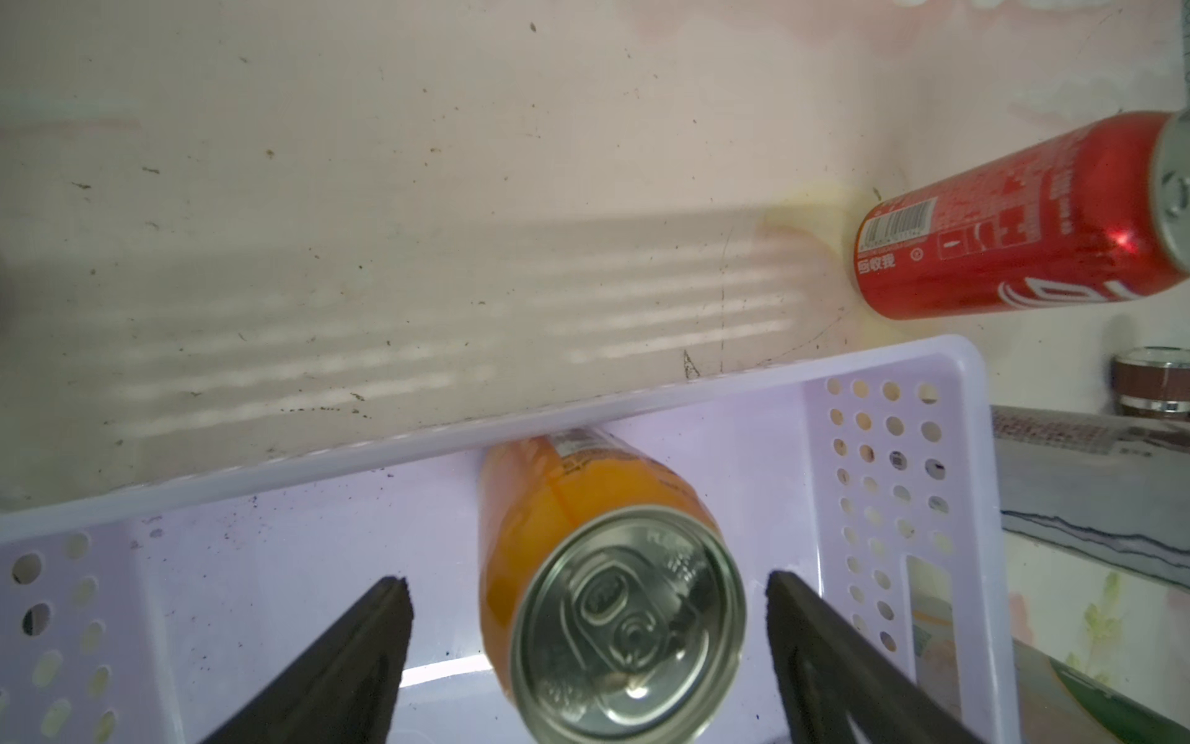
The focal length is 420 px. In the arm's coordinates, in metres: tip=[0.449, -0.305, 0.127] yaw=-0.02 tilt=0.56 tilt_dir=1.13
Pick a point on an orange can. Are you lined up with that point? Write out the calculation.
Orange can: pixel (612, 579)
Spot straight below the gripper: (587, 598)
Gap right in the image ≈ 0.004 m
Gap up in the image ≈ 0.007 m
Image right, in the arm's axes = (cos(yaw), sin(yaw)) = (cos(-0.02), sin(-0.02)) = (1.000, -0.020)
Image up, in the arm's axes = (-sin(yaw), cos(yaw)) = (0.020, 1.000)
Move = gap right × image right + gap up × image up = 0.004 × (1.000, -0.020) + 0.007 × (0.020, 1.000) = (0.004, 0.007) m
Goal = tip + move = (0.449, -0.305) + (0.004, 0.007) = (0.453, -0.298) m
Distance to move = √(0.004² + 0.007²) = 0.008 m
Lined up (within 0.02 m)? 0.008 < 0.02, so yes
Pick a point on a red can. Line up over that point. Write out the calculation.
Red can: pixel (1029, 219)
Spot straight below the gripper: (587, 598)
Gap right in the image ≈ 0.181 m
Gap up in the image ≈ 0.105 m
Image right, in the arm's axes = (cos(yaw), sin(yaw)) = (cos(-0.02), sin(-0.02)) = (1.000, -0.020)
Image up, in the arm's axes = (-sin(yaw), cos(yaw)) = (0.020, 1.000)
Move = gap right × image right + gap up × image up = 0.181 × (1.000, -0.020) + 0.105 × (0.020, 1.000) = (0.183, 0.101) m
Goal = tip + move = (0.449, -0.305) + (0.183, 0.101) = (0.632, -0.204) m
Distance to move = √(0.183² + 0.101²) = 0.209 m
Lined up before moving (within 0.02 m)? 0.209 ≥ 0.02, so no
